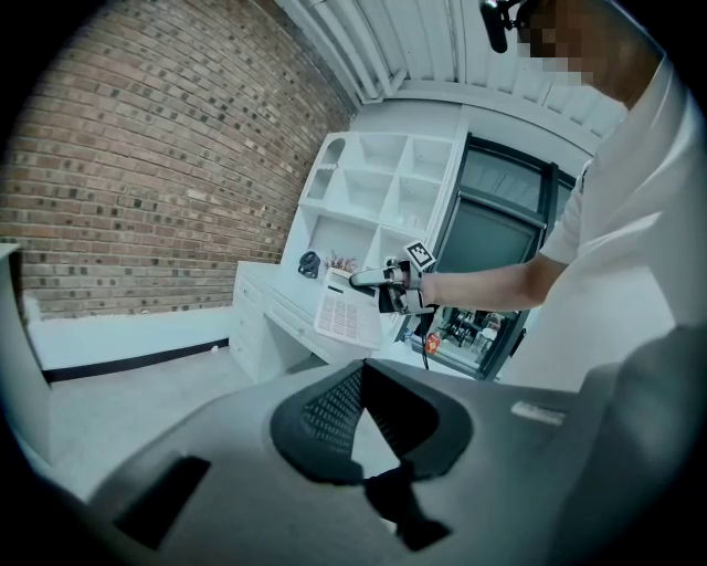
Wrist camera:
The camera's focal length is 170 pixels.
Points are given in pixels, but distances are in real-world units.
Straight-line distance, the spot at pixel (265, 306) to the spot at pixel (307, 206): 815 mm.
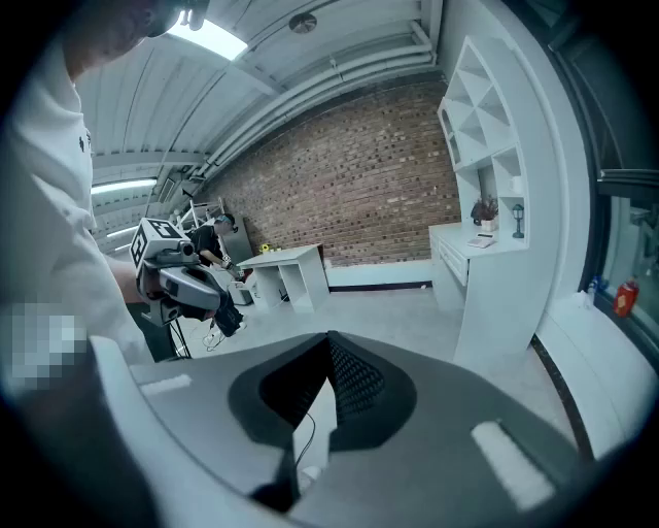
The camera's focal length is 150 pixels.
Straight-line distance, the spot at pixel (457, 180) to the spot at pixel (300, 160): 1897 mm.
